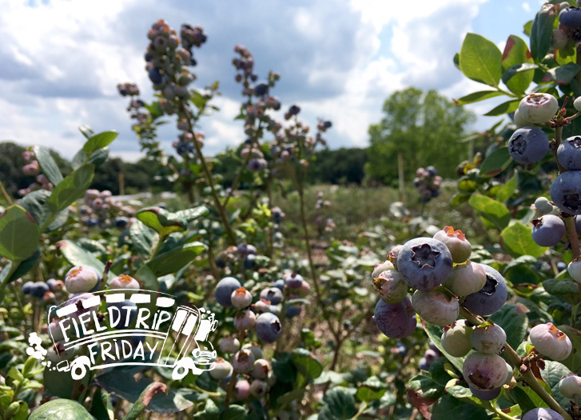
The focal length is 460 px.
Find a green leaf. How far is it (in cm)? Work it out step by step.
Pixel: (136, 390)
Edge pixels: (96, 376), (187, 408)
Apparent span = sqrt((187 - 96)^2 + (408 - 376)^2) = 96 px
Physical span ≈ 4.2 cm
Depth = focal length * physical span / apparent span = 460 * 4.2 / 96 = 20.1 cm
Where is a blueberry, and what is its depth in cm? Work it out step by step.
Pixel: (424, 262)
Edge pixels: (397, 262), (451, 263)
Apparent span = sqrt((451 - 397)^2 + (263 - 262)^2) = 54 px
Physical span ≈ 1.6 cm
Depth = focal length * physical span / apparent span = 460 * 1.6 / 54 = 13.6 cm
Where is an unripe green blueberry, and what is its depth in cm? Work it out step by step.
Pixel: (435, 306)
Edge pixels: (411, 298), (457, 315)
Apparent span = sqrt((457 - 411)^2 + (315 - 298)^2) = 49 px
Physical span ≈ 1.4 cm
Depth = focal length * physical span / apparent span = 460 * 1.4 / 49 = 13.1 cm
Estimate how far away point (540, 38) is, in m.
0.228
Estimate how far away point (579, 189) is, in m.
0.170
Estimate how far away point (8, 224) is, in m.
0.211
